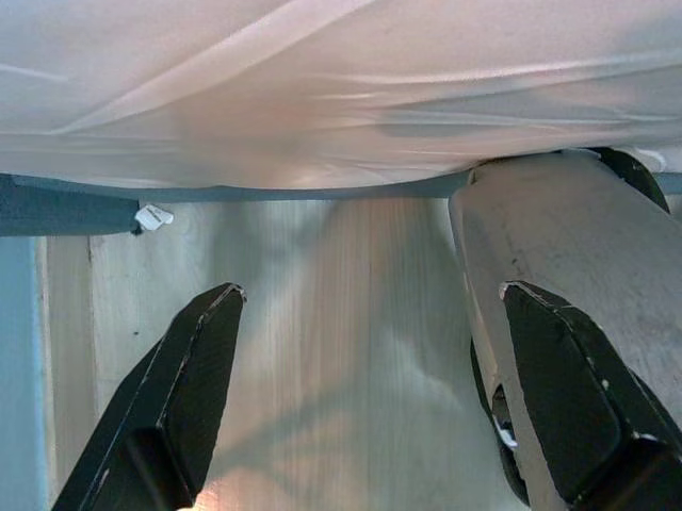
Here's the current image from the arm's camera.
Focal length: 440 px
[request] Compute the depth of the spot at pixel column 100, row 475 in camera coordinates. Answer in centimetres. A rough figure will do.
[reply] The camera is 6 cm from the spot at pixel column 100, row 475.
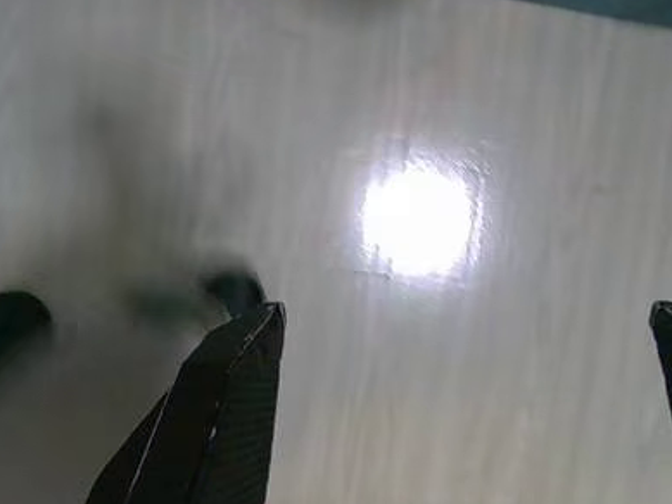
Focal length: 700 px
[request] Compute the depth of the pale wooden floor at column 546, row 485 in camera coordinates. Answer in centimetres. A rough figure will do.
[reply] The camera is 65 cm from the pale wooden floor at column 546, row 485.
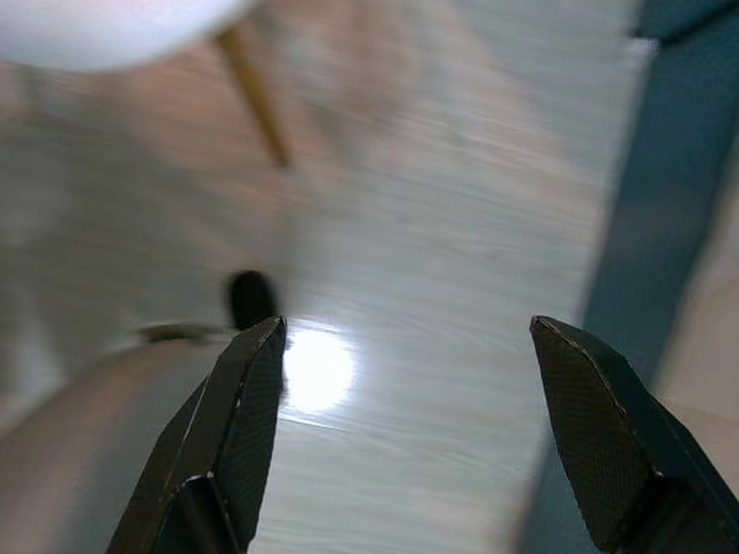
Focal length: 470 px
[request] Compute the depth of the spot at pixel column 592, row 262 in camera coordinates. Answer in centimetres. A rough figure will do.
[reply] The camera is 62 cm from the spot at pixel column 592, row 262.
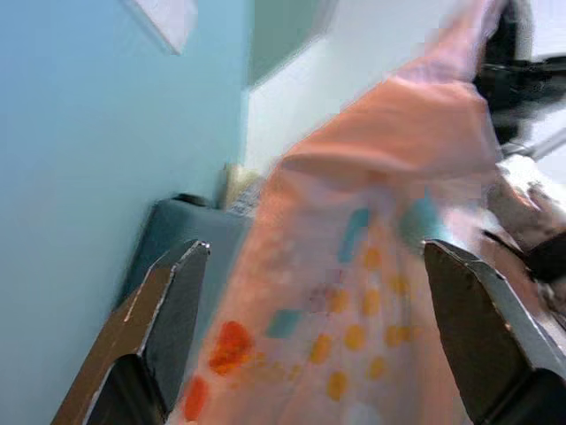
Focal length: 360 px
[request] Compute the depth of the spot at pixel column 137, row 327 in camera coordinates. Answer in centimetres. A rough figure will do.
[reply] The camera is 7 cm from the spot at pixel column 137, row 327.
